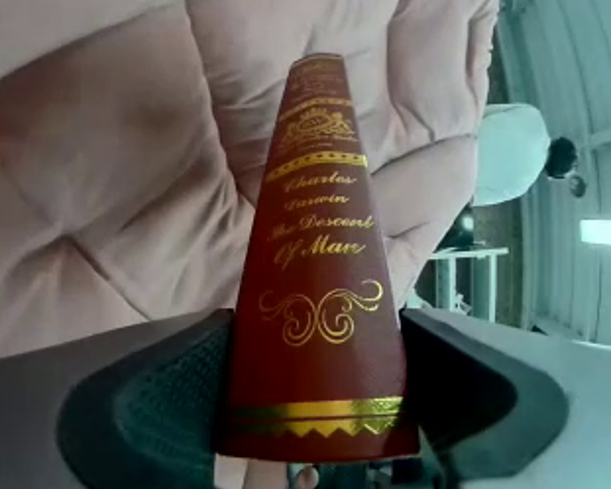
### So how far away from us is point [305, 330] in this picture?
8.3 centimeters

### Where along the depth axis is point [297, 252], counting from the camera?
9.4 centimeters

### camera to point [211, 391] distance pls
8.9 centimeters

